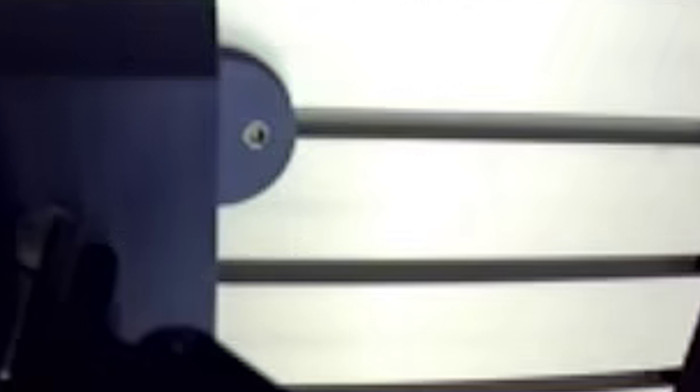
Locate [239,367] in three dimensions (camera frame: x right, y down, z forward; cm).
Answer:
(-1.5, 2.5, 12.4)

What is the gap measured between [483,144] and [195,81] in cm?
11.7

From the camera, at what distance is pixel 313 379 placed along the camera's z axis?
296 millimetres

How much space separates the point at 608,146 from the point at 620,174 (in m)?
0.011

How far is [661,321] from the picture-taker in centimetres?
30.8

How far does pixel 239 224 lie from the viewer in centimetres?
26.5

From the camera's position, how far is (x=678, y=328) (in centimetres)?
31.1

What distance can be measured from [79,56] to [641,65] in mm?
168

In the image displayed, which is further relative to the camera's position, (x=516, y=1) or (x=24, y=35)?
(x=516, y=1)

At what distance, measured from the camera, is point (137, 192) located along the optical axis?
0.181 meters

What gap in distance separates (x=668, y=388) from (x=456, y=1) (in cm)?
18.0

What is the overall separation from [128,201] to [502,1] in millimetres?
124

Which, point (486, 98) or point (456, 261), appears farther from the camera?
point (456, 261)

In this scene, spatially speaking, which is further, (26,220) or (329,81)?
(329,81)

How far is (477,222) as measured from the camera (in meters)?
0.277

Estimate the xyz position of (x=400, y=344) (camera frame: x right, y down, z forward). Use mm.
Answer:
(18, 50, 295)

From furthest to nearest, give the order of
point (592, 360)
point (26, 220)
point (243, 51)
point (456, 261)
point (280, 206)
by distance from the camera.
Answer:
point (592, 360)
point (456, 261)
point (280, 206)
point (243, 51)
point (26, 220)

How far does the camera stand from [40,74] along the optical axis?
0.169 m

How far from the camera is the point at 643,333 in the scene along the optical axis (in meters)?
0.309

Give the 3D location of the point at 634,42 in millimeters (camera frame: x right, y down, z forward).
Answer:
(87, -45, 257)

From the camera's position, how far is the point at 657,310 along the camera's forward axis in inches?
12.01

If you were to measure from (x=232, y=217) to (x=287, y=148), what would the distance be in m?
0.034

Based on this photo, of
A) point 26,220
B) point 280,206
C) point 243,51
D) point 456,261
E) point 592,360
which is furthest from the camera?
point 592,360
